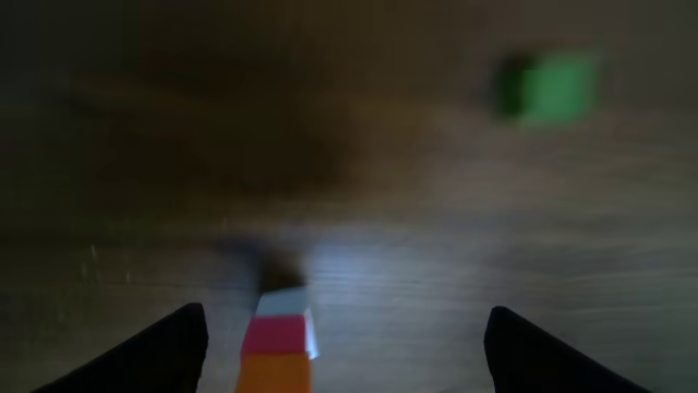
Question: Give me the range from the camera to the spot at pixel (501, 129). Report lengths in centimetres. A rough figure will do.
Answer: 18cm.

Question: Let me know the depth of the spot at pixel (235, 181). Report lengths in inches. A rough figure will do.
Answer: 7in.

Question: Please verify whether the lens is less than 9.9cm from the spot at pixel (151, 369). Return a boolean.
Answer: True

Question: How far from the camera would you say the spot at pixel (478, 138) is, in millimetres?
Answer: 183mm.

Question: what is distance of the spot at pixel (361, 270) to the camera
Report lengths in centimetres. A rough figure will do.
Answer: 19cm.

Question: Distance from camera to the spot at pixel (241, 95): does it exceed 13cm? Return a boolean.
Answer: True

